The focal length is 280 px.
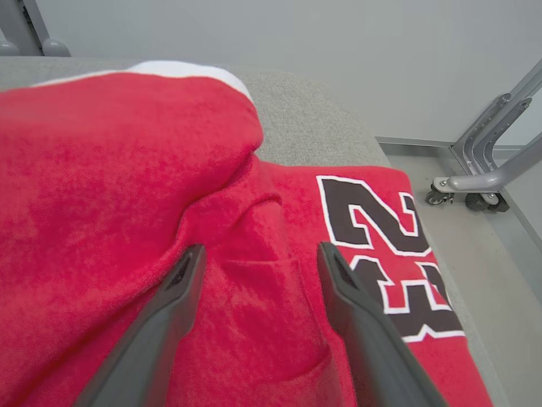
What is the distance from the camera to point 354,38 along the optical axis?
535mm

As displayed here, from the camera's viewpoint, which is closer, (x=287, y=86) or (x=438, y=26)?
(x=287, y=86)

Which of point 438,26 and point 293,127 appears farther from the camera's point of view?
point 438,26

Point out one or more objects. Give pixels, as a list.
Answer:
- red jersey (65,197)

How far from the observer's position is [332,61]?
22.19 inches

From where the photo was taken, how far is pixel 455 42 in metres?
0.565

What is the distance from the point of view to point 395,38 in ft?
1.788

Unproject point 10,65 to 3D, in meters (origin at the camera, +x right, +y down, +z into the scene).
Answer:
(-0.239, -0.127, 0.244)

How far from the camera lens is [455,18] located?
53.0cm

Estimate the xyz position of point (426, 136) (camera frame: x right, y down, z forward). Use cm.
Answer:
(40.6, -17.4, 75.9)

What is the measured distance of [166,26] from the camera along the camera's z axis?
0.471 metres

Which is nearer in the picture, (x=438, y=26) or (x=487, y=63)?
(x=438, y=26)

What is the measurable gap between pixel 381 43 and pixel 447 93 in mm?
224

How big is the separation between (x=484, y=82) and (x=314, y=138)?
2.054ft

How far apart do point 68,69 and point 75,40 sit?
0.300m

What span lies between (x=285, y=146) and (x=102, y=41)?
17.48 inches

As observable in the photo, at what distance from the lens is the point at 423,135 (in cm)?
75.3

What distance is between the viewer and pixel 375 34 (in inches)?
21.06
